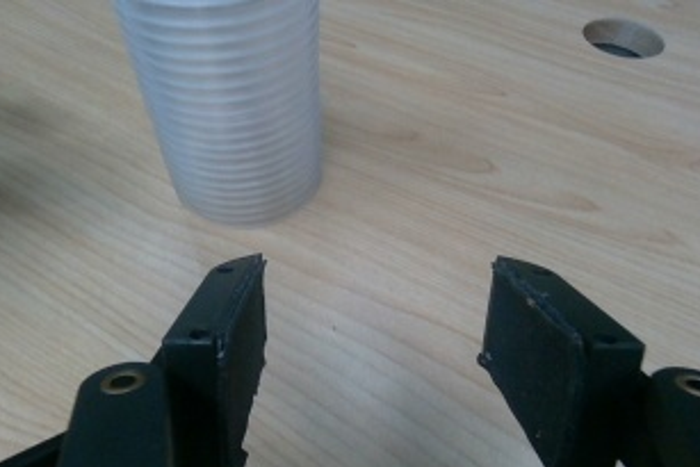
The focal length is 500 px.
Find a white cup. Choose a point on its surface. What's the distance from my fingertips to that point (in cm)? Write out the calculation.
Where the fingertips would meet: pixel (366, 301), depth ~ 11.2 cm
White cup: pixel (222, 51), depth ~ 15.6 cm
Forward = object depth - fingertip depth = 15.6 - 11.2 = 4.4 cm
Right of the fingertips ~ -4.2 cm
Down from the fingertips ~ -7.7 cm
Distance = sqrt(forward**2 + right**2 + down**2) = sqrt(4.4**2 + (-4.2)**2 + (-7.7)**2) = 9.8 cm
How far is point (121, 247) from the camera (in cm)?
21.2
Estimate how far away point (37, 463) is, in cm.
6.6
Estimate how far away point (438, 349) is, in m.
0.18
